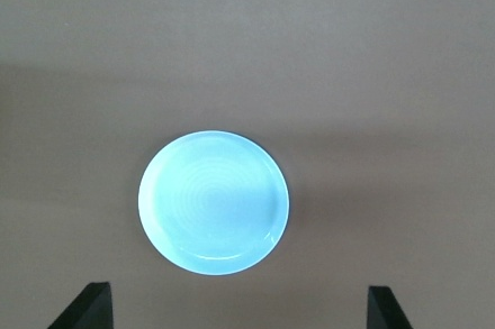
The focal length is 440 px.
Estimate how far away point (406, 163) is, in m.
0.542
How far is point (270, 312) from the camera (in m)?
0.576
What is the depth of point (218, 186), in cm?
54.7
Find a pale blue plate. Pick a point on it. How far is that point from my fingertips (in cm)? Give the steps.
Where the fingertips would meet: at (244, 297), depth ~ 16.4 cm
Pale blue plate: at (214, 199), depth ~ 55.0 cm
Forward = object depth - fingertip depth = 55.0 - 16.4 = 38.6 cm
Right of the fingertips ~ -6.3 cm
Down from the fingertips ~ 1.7 cm
Distance = sqrt(forward**2 + right**2 + down**2) = sqrt(38.6**2 + (-6.3)**2 + 1.7**2) = 39.1 cm
